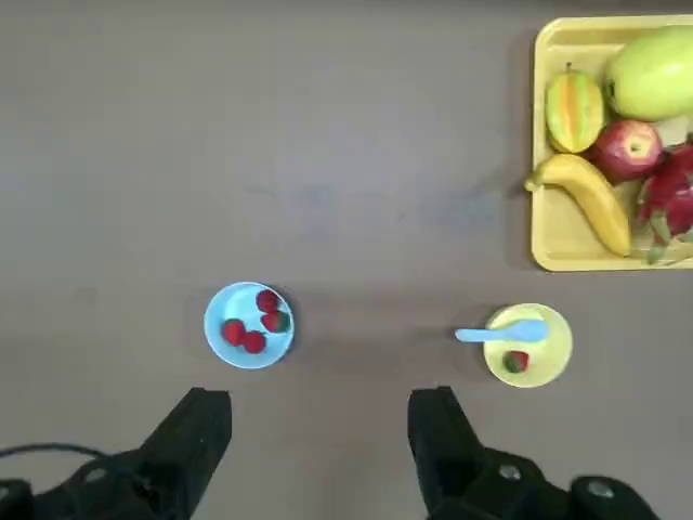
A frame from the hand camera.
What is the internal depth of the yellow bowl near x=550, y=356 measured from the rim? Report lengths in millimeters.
42
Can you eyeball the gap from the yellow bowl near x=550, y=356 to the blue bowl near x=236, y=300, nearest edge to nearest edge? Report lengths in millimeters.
263
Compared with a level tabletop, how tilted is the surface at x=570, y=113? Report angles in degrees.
34
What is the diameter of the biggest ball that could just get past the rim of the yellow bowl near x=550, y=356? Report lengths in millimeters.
107
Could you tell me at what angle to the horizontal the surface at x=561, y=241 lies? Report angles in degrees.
2
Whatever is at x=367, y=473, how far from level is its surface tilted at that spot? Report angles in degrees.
0
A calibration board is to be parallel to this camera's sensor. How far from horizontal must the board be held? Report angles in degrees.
5
